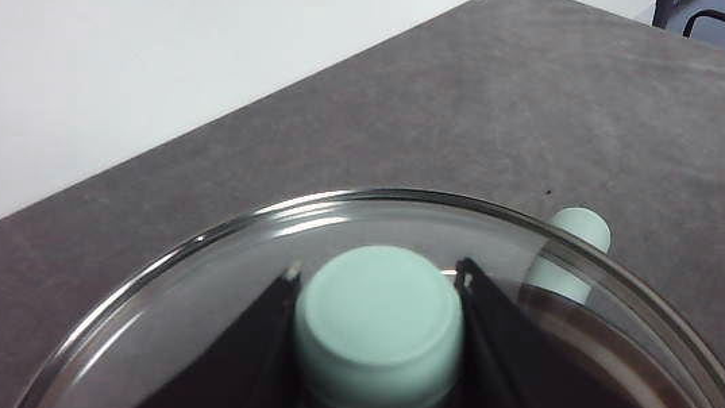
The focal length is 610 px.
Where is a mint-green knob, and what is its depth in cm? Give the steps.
Position in the image: (378, 331)
Opposite edges: (294, 333), (462, 333)
Span in the image = 462 − 294 = 168 px
Actual span ≈ 2.8 cm
Distance from the camera = focal length × actual span / span in the image = 610 × 2.8 / 168 = 10.2 cm
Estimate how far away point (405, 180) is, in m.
0.539
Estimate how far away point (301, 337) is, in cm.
10.0
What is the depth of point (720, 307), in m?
0.432
